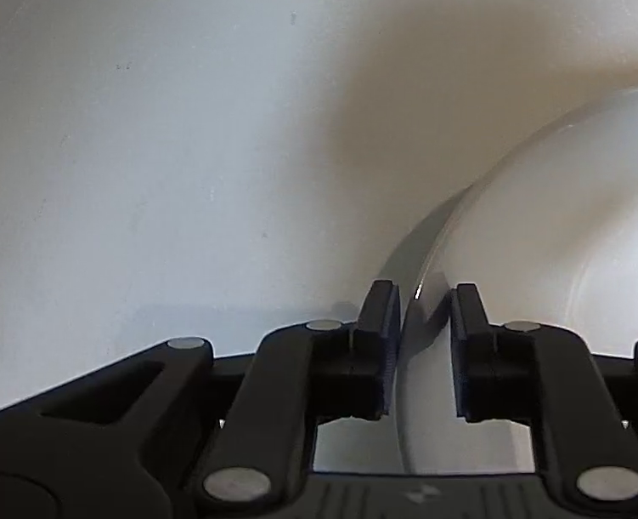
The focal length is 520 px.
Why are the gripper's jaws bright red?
They're black, not red.
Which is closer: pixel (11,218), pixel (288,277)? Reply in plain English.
Going with pixel (288,277).
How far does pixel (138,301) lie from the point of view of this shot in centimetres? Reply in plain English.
25 cm.
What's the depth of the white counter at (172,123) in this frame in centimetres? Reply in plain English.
Roughly 26 cm from the viewpoint.
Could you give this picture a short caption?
Robot gripper at a dish's rim
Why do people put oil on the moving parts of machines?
Oil reduces friction, so the parts move smoothly and wear out more slowly.
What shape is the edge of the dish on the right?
Its edge is curved, like part of a circle.
